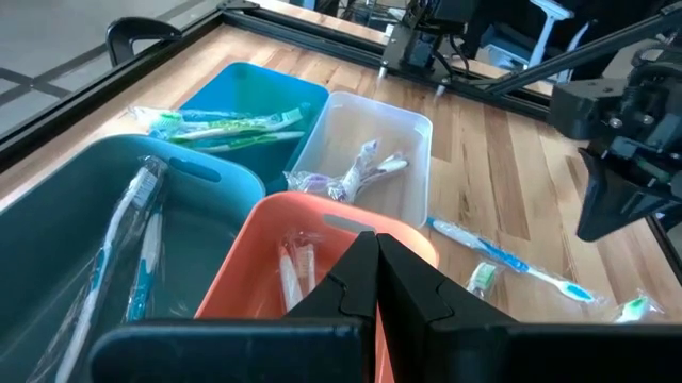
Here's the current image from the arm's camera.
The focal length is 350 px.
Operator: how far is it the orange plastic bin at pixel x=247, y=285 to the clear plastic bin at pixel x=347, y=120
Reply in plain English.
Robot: The distance separating the orange plastic bin at pixel x=247, y=285 and the clear plastic bin at pixel x=347, y=120 is roughly 25.4 cm.
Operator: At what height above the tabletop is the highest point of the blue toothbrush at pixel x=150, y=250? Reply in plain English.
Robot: Measured up from the tabletop, the highest point of the blue toothbrush at pixel x=150, y=250 is at 2.0 cm.
